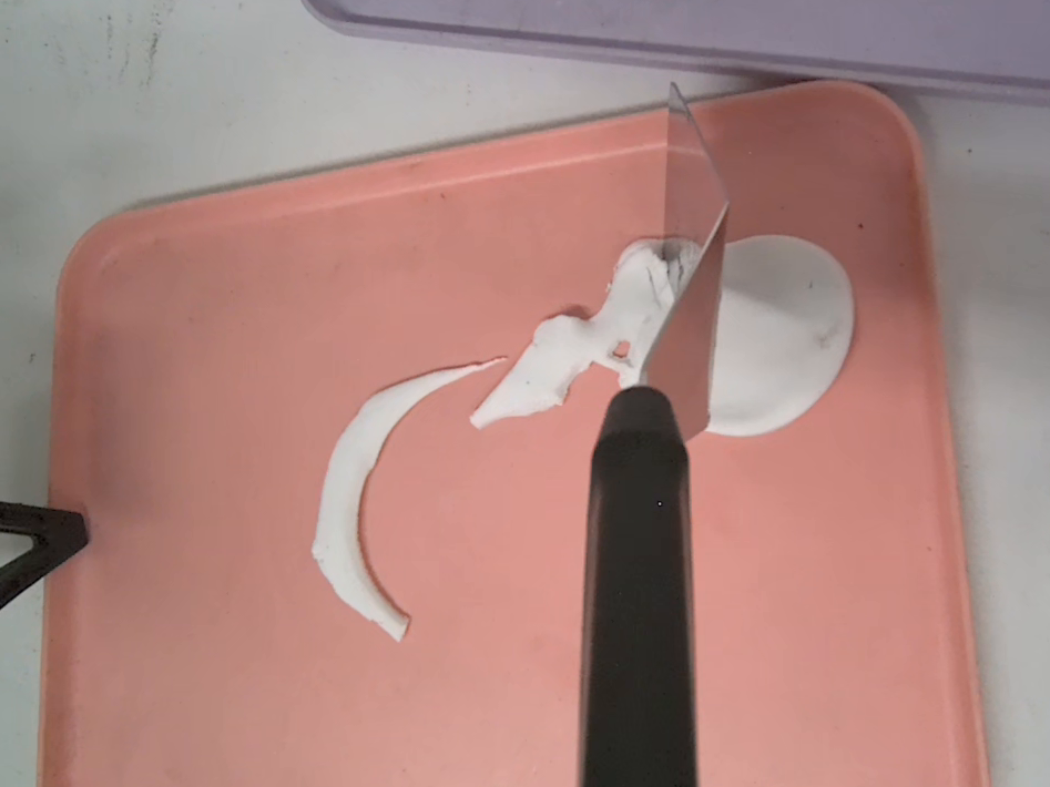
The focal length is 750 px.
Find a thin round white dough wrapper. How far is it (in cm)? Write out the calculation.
Location: (783, 340)
Opposite edges: (775, 429), (793, 237)
Size in pixels = √((793 − 775)² + (429 − 237)²) = 193 px
Real size ≈ 6.9 cm
Depth = focal length × real size ÷ size in pixels = 750 × 6.9 ÷ 193 = 26.8 cm
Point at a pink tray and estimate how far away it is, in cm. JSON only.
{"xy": [257, 742], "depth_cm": 31.1}
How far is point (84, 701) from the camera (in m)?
0.333
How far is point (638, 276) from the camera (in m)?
0.295
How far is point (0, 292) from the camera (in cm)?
37.2
